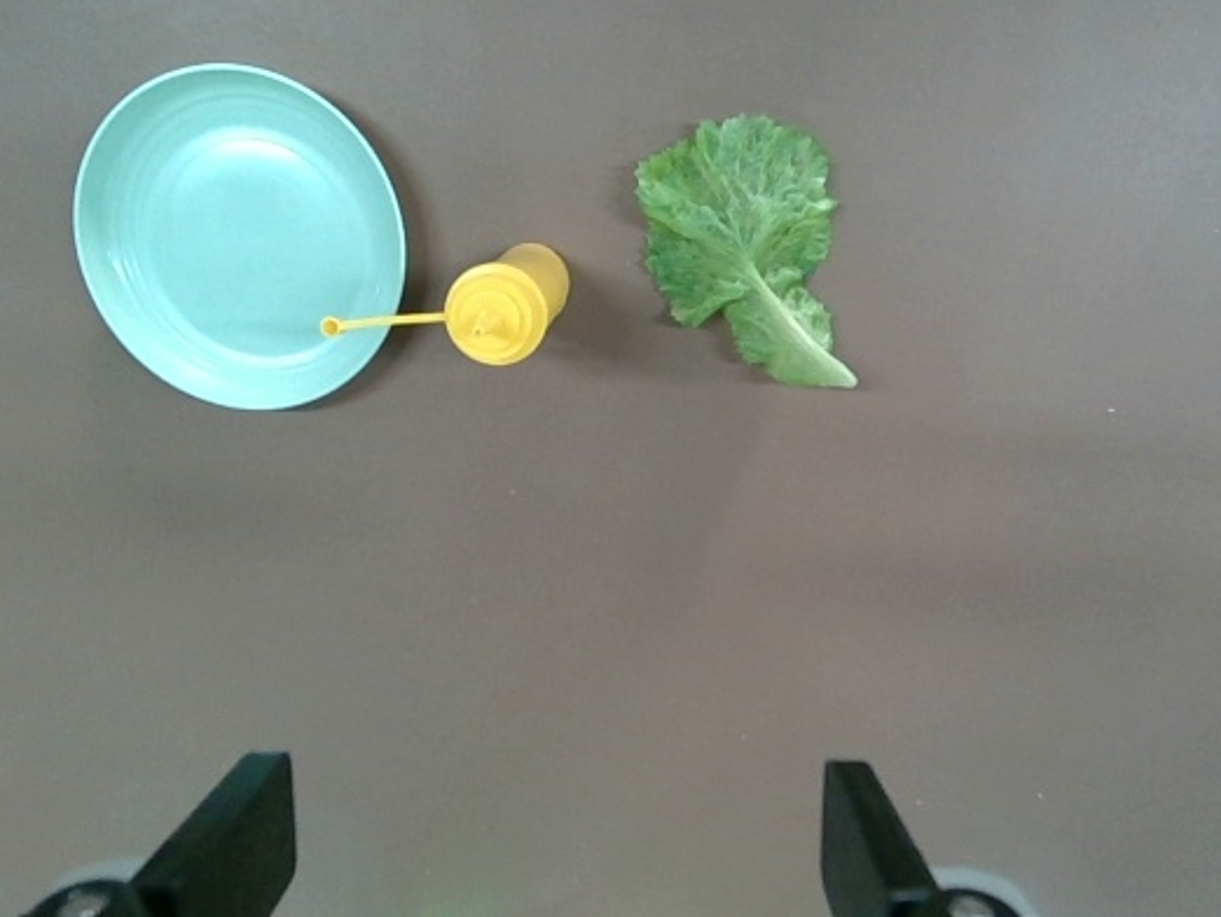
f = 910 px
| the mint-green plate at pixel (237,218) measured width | 196 millimeters |
